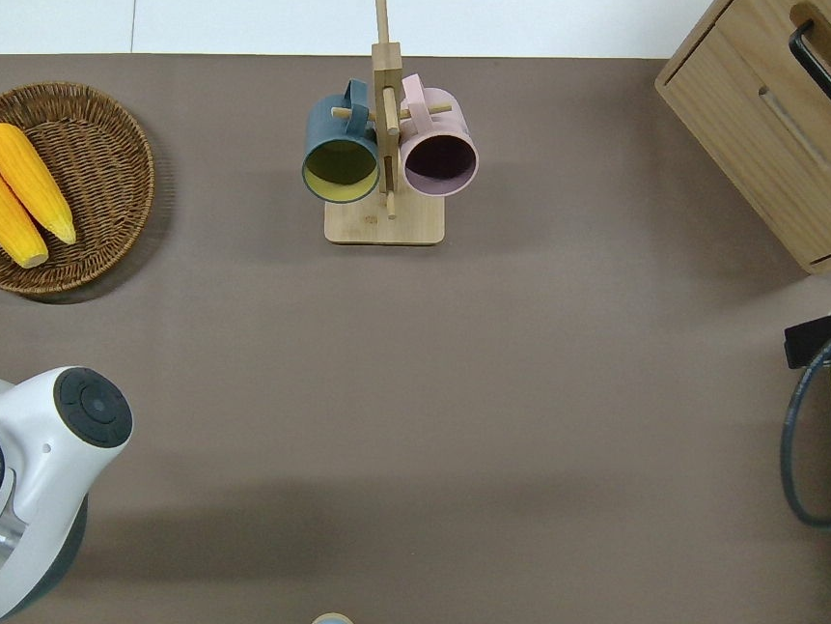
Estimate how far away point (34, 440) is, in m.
0.47
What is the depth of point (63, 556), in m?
0.47
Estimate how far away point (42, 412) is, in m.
0.47
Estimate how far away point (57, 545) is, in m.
0.46
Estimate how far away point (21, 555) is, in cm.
44.0
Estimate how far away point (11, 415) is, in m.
0.48
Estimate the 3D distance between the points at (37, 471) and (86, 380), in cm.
7.3
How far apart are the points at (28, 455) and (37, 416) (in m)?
0.03
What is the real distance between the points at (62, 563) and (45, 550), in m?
0.02
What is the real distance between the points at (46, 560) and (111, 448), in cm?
8.2
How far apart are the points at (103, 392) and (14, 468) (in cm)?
7.7
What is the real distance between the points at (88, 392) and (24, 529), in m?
0.10
